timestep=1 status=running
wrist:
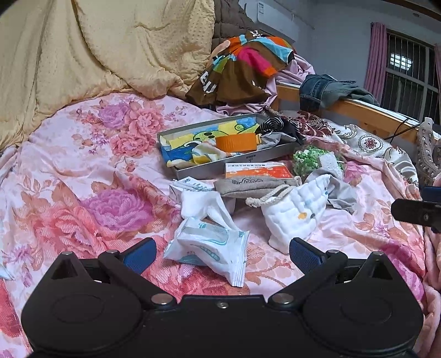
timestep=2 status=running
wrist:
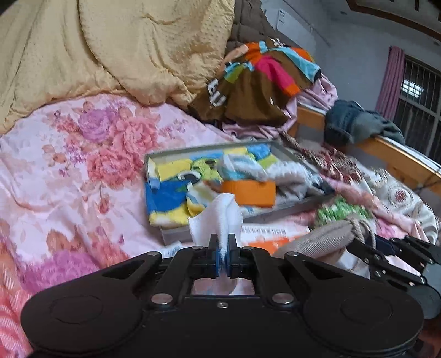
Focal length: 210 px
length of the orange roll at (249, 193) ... 95 millimeters
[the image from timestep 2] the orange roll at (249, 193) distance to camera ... 327 millimeters
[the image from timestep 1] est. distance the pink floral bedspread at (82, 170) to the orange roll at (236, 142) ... 351 millimeters
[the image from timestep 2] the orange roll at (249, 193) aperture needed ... 41 millimeters
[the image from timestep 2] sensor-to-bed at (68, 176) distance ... 353 millimeters
